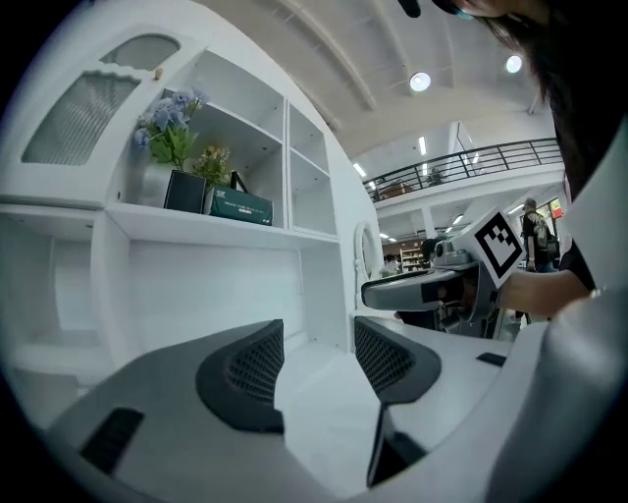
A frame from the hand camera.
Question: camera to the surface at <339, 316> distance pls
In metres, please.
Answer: 0.617 metres or so.

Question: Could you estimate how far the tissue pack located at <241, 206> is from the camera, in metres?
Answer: It's about 0.312 metres away.

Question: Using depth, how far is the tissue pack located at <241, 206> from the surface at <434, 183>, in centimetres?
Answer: Around 481.8 centimetres.

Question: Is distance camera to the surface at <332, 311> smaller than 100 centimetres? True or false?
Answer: True.

